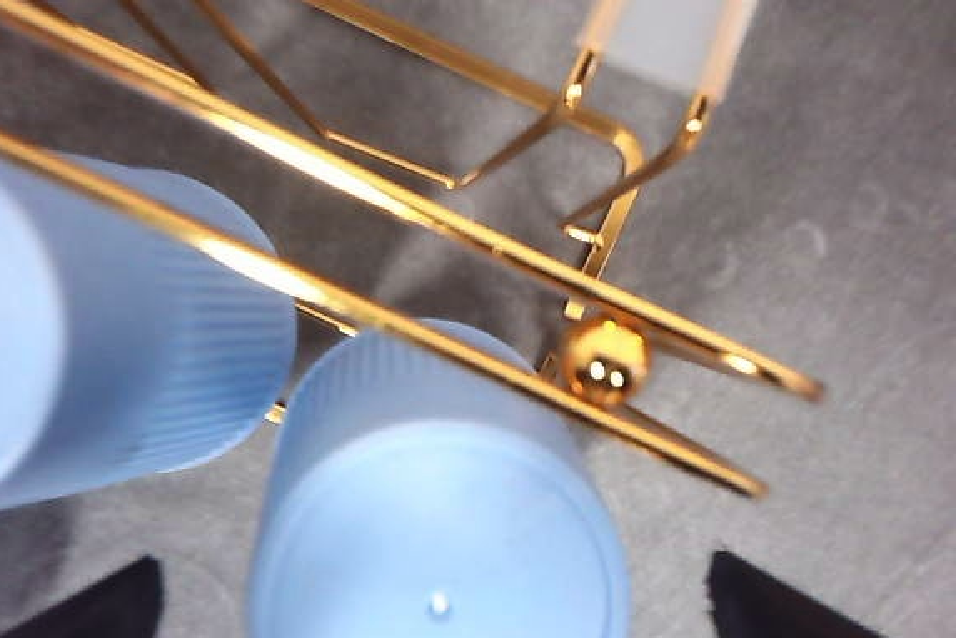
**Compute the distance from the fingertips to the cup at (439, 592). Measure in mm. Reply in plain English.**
Straight-line range from the fingertips to the cup at (439, 592): 14 millimeters.

